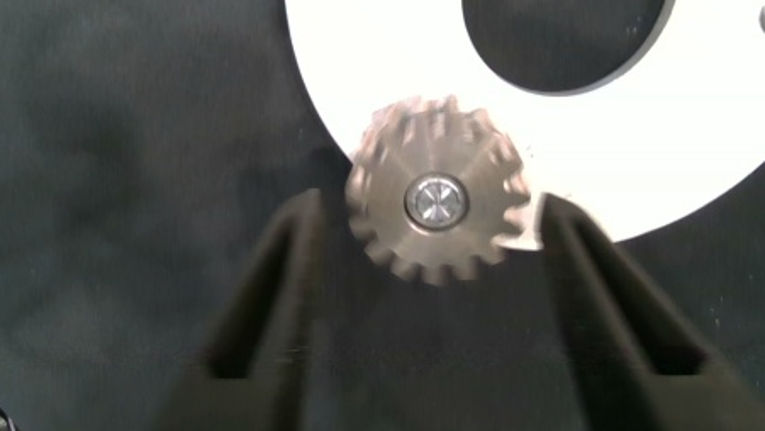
1. Planning a pinch grasp on the gear: how wide is it (cm)? Answer in JSON.
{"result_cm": 4.0}
2. How far from the camera would you say the gear is (cm)? Answer in JSON.
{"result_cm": 12.1}
